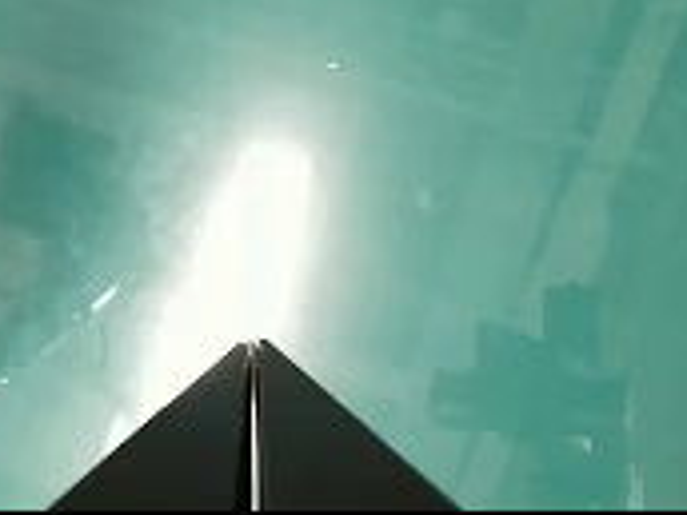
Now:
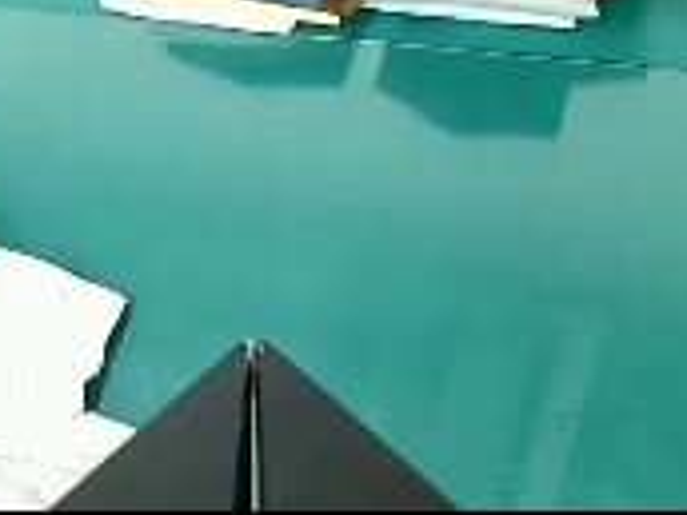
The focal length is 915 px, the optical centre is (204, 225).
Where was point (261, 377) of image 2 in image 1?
on the gripper
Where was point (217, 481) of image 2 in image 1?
on the gripper
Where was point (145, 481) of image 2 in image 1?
on the gripper
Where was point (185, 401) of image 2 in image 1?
on the gripper
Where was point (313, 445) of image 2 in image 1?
on the gripper
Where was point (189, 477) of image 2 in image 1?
on the gripper
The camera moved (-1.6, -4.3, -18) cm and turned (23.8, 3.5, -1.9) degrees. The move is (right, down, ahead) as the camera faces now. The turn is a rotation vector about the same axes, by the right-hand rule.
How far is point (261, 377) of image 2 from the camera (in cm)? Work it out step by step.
In image 1: it moves with the camera, so can't triangulate
Depth: about 15.0 cm
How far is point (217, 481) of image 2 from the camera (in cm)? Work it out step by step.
In image 1: it moves with the camera, so can't triangulate
Depth: about 11.9 cm
